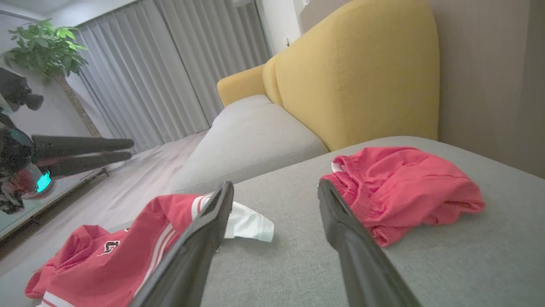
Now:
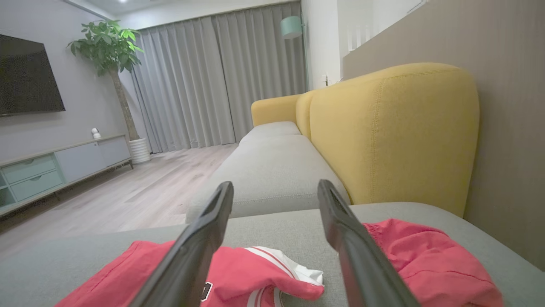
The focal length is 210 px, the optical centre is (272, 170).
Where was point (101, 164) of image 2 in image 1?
[73, 179]
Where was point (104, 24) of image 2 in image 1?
[34, 27]
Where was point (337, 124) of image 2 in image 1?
[303, 80]
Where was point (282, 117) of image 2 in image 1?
[252, 91]
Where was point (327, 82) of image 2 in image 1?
[288, 44]
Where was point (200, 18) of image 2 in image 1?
[140, 0]
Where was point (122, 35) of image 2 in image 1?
[59, 35]
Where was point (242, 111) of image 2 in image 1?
[210, 94]
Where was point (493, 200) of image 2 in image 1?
[462, 120]
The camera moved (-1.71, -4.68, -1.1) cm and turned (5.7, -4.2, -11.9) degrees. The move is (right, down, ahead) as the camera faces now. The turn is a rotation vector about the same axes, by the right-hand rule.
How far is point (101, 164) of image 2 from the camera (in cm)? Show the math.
Same point in image 1: (73, 179)
Lens distortion: too large to triangulate
Depth ≈ 245.6 cm
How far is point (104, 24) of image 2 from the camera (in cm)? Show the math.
Same point in image 1: (34, 27)
Lens distortion: too large to triangulate
Depth ≈ 263.5 cm
